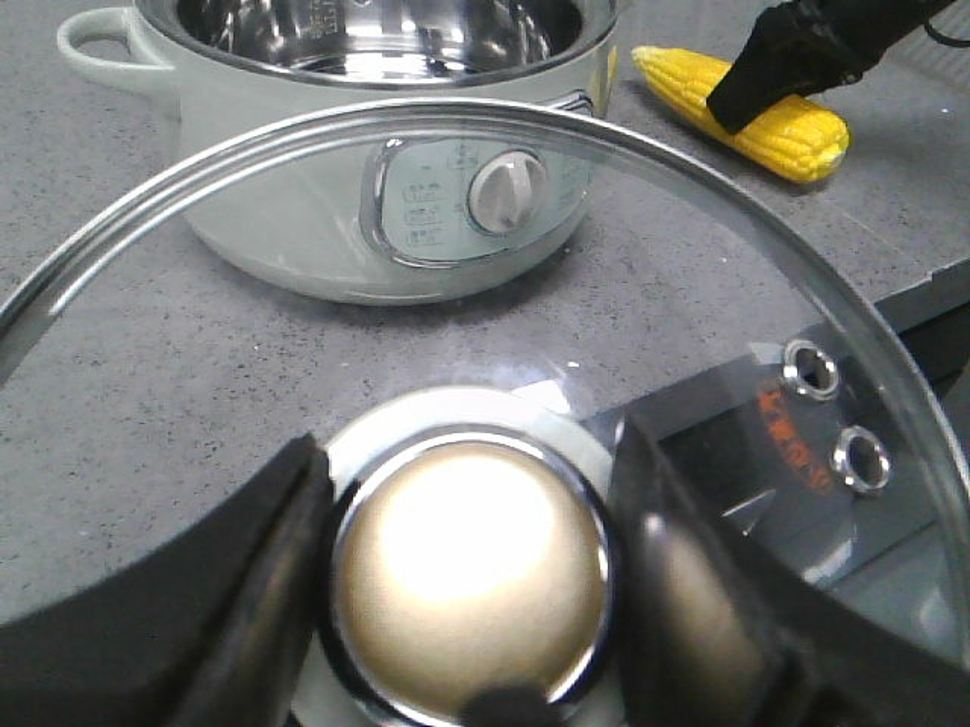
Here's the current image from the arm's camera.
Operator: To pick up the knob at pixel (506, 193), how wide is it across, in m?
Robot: 0.038 meters
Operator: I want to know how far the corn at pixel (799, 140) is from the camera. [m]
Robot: 0.489 meters
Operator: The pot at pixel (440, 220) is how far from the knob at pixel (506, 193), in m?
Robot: 0.032 meters
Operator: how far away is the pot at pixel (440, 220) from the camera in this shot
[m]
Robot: 0.334 meters
